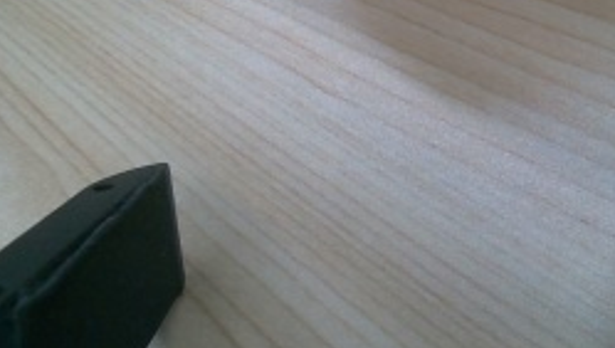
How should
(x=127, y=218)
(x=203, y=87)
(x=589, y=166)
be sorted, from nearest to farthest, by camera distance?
(x=127, y=218), (x=589, y=166), (x=203, y=87)

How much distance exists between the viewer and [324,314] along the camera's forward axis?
0.097 m

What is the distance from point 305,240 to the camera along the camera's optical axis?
0.338ft

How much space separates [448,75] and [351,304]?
0.173 ft

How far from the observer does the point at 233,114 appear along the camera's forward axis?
117 millimetres

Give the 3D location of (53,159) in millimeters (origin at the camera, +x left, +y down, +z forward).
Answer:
(51, -3, 118)

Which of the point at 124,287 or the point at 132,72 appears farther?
the point at 132,72

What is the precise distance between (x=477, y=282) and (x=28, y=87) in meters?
0.104

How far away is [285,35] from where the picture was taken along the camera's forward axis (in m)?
0.123

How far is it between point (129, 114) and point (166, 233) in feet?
0.150

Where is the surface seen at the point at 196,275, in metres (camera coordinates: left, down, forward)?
(0.020, 0.018, 0.104)

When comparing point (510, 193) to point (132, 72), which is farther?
point (132, 72)

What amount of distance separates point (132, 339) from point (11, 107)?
73 mm

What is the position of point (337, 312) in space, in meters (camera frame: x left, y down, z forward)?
(-0.006, 0.024, 0.097)

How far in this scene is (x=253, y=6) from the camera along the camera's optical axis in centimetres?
12.8

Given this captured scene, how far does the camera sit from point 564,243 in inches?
3.74

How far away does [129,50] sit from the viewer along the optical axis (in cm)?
12.7

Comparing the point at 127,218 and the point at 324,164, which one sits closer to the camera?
the point at 127,218

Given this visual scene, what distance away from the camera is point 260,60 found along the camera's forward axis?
0.399 ft

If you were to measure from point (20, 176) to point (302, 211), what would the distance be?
58 millimetres

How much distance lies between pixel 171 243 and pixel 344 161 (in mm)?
38

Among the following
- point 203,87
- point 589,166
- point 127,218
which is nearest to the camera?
point 127,218

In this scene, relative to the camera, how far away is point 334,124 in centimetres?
11.2
